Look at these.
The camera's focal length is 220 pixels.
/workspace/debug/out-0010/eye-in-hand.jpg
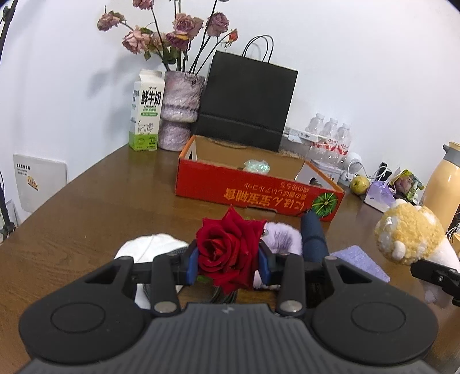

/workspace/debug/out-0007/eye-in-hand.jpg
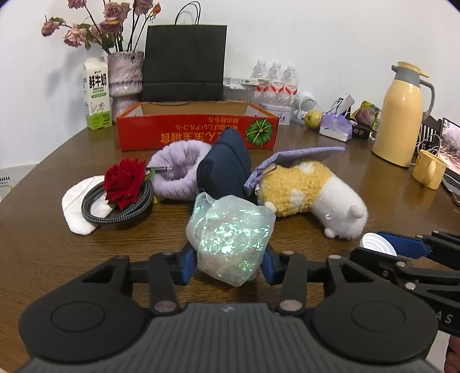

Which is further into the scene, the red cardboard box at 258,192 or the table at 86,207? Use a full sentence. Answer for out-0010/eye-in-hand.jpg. Between the red cardboard box at 258,192 and the table at 86,207, the more distant from the lens is the red cardboard box.
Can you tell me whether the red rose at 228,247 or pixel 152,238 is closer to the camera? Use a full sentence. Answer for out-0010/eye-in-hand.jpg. Weighing the red rose at 228,247 against pixel 152,238 for camera distance, the nearer is the red rose at 228,247.
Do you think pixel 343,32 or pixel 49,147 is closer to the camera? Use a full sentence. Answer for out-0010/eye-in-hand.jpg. Of pixel 343,32 and pixel 49,147, the lower depth value goes to pixel 343,32.
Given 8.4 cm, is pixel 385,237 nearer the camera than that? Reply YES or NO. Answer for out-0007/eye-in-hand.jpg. NO.
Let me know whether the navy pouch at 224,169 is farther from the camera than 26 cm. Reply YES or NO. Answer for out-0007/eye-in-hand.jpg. NO.
